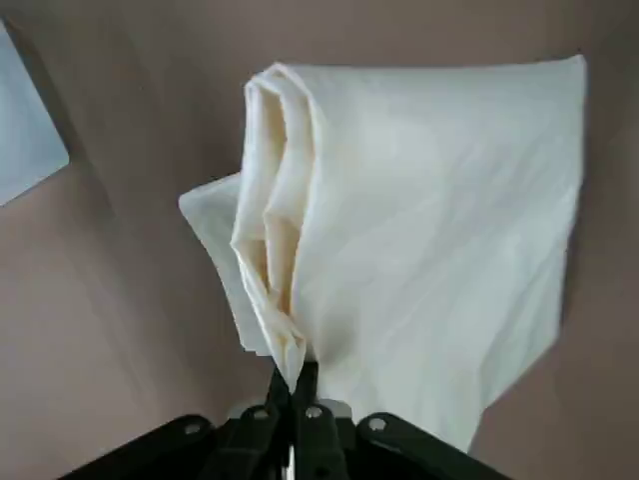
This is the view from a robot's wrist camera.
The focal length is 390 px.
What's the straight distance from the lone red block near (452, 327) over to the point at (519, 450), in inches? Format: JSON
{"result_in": null}
